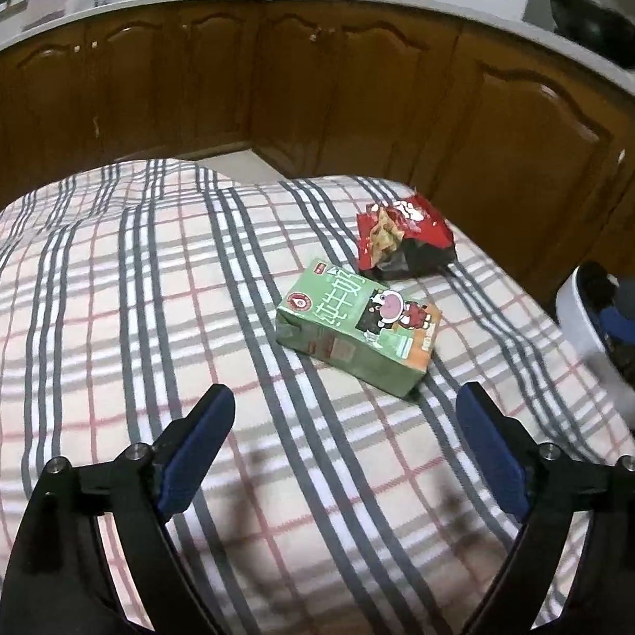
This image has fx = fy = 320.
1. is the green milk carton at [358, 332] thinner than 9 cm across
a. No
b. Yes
b
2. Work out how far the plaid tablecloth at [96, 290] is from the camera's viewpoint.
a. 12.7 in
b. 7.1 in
b
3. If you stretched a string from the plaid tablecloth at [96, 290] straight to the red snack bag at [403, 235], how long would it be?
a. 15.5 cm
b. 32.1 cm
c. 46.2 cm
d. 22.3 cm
d
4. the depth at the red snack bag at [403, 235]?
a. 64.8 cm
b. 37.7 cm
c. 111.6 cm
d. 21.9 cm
d
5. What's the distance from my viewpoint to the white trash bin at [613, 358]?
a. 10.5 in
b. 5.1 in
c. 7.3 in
c
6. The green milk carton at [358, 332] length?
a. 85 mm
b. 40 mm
a
